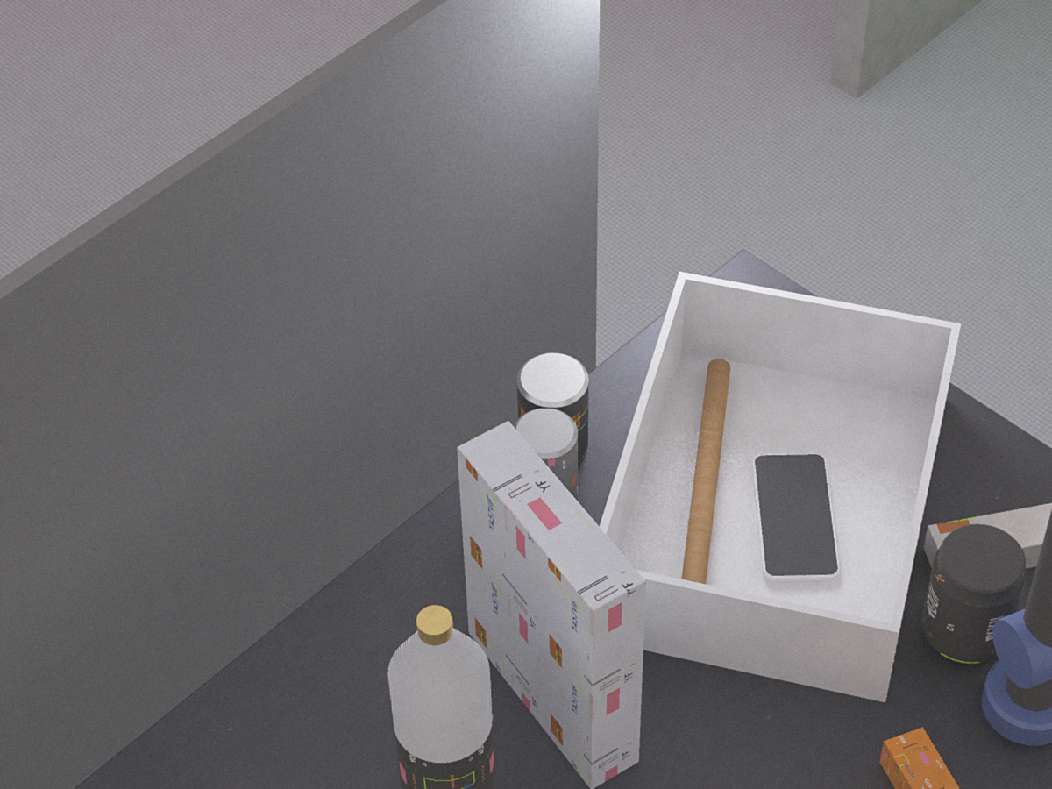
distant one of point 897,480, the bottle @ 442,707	point 897,480
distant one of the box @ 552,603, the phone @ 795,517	the phone
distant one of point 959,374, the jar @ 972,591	point 959,374
